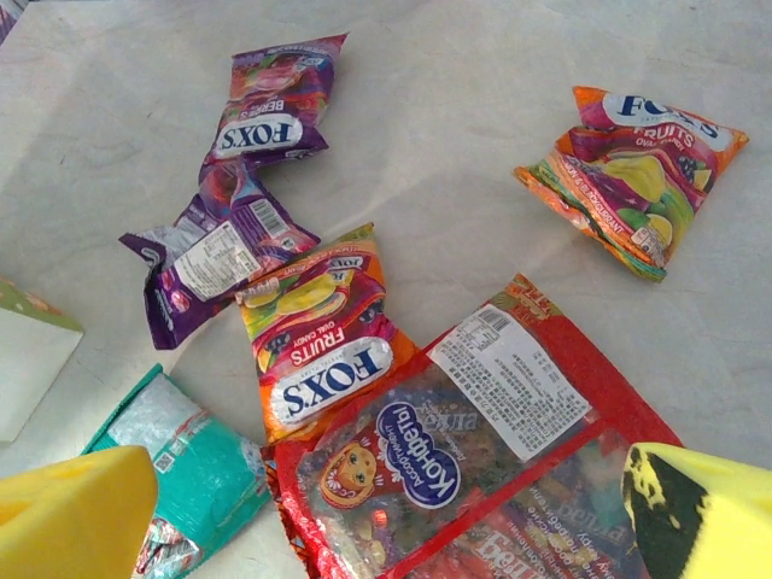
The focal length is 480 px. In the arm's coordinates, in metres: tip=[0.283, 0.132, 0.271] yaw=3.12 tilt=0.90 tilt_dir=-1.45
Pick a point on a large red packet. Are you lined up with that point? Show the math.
Large red packet: pixel (443, 475)
Going straight down, the gripper lands at: (451, 493)
Error right in the picture ≈ -0.004 m
Error up in the picture ≈ 0.009 m
Picture right, in the arm's axes = (cos(yaw), sin(yaw)) = (cos(3.12), sin(3.12)) = (-1.000, 0.022)
Picture up, in the arm's axes = (-sin(yaw), cos(yaw)) = (-0.022, -1.000)
Move = error right * picture right + error up * picture up = -0.004 * (-1.000, 0.022) + 0.009 * (-0.022, -1.000) = (0.004, -0.009) m
New position = tip + move = (0.283, 0.132) + (0.004, -0.009) = (0.287, 0.123) m
Distance to move = sqrt(0.004^2 + (-0.009)^2) = 0.010 m
Lined up (within 0.02 m)? 0.010 < 0.02, so yes
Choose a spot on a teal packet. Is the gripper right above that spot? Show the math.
Teal packet: pixel (210, 471)
Going straight down, the gripper lands at: (451, 493)
Error right in the picture ≈ -0.170 m
Error up in the picture ≈ 0.016 m
Picture right, in the arm's axes = (cos(yaw), sin(yaw)) = (cos(3.12), sin(3.12)) = (-1.000, 0.022)
Picture up, in the arm's axes = (-sin(yaw), cos(yaw)) = (-0.022, -1.000)
Move = error right * picture right + error up * picture up = -0.170 * (-1.000, 0.022) + 0.016 * (-0.022, -1.000) = (0.170, -0.020) m
New position = tip + move = (0.283, 0.132) + (0.170, -0.020) = (0.453, 0.112) m
Distance to move = sqrt(0.170^2 + (-0.020)^2) = 0.171 m
Lined up (within 0.02 m)? 0.171 >= 0.02, so no
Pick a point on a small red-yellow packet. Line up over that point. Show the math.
Small red-yellow packet: pixel (629, 175)
Going straight down, the gripper lands at: (451, 493)
Error right in the picture ≈ 0.135 m
Error up in the picture ≈ 0.198 m
Picture right, in the arm's axes = (cos(yaw), sin(yaw)) = (cos(3.12), sin(3.12)) = (-1.000, 0.022)
Picture up, in the arm's axes = (-sin(yaw), cos(yaw)) = (-0.022, -1.000)
Move = error right * picture right + error up * picture up = 0.135 * (-1.000, 0.022) + 0.198 * (-0.022, -1.000) = (-0.139, -0.195) m
New position = tip + move = (0.283, 0.132) + (-0.139, -0.195) = (0.144, -0.063) m
Distance to move = sqrt((-0.139)^2 + (-0.195)^2) = 0.239 m
Lined up to begin with (within 0.02 m)? 0.239 >= 0.02, so no
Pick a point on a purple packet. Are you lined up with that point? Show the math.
Purple packet: pixel (191, 282)
Going straight down, the gripper lands at: (451, 493)
Error right in the picture ≈ -0.203 m
Error up in the picture ≈ 0.162 m
Picture right, in the arm's axes = (cos(yaw), sin(yaw)) = (cos(3.12), sin(3.12)) = (-1.000, 0.022)
Picture up, in the arm's axes = (-sin(yaw), cos(yaw)) = (-0.022, -1.000)
Move = error right * picture right + error up * picture up = -0.203 * (-1.000, 0.022) + 0.162 * (-0.022, -1.000) = (0.199, -0.166) m
New position = tip + move = (0.283, 0.132) + (0.199, -0.166) = (0.482, -0.034) m
Distance to move = sqrt(0.199^2 + (-0.166)^2) = 0.259 m
Lined up (within 0.02 m)? 0.259 >= 0.02, so no
